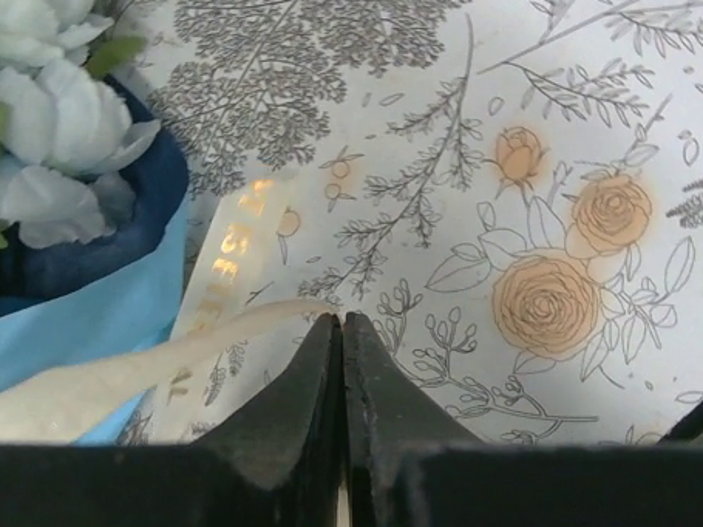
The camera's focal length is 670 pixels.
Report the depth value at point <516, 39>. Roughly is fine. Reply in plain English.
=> It's about 24 centimetres away.
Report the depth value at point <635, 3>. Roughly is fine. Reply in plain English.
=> It's about 23 centimetres away.
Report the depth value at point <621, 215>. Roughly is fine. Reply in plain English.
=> It's about 24 centimetres away.
